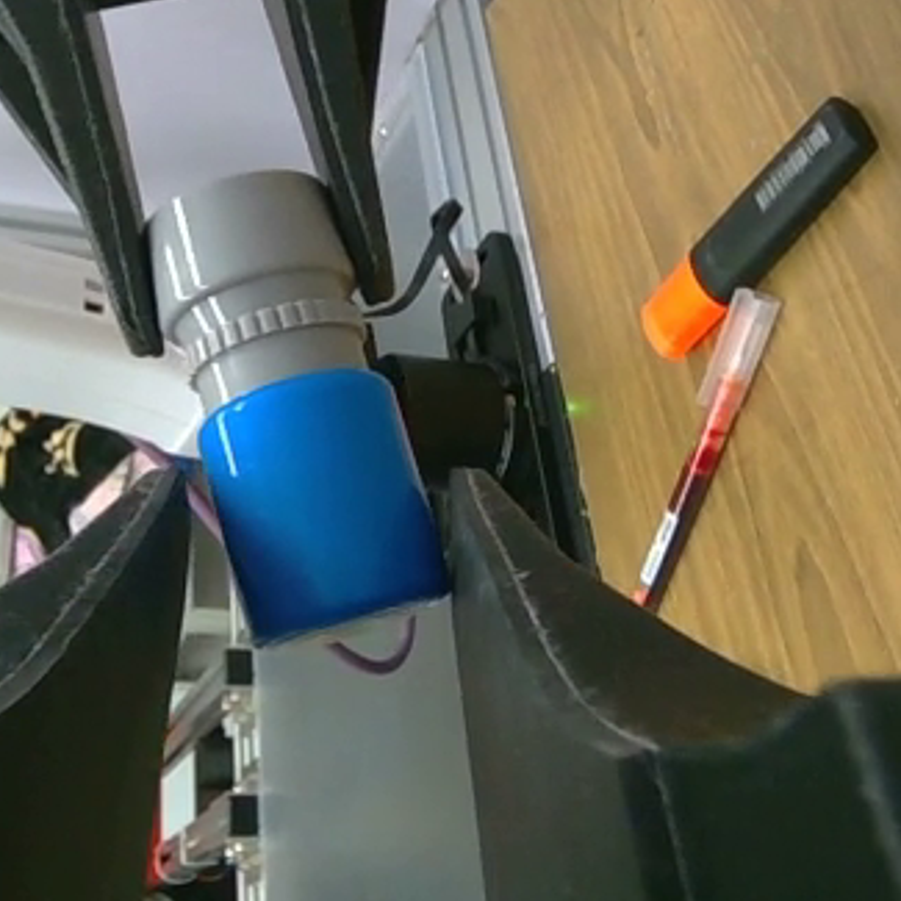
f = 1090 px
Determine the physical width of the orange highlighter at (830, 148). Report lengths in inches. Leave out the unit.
0.9
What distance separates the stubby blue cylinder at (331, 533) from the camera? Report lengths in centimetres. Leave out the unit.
13.1
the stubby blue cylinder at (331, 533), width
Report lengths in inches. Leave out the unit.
1.0
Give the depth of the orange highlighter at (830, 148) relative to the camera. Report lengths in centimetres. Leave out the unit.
32.6
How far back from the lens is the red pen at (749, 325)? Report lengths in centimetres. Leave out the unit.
35.8
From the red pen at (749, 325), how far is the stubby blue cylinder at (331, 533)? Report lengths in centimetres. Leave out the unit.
26.4
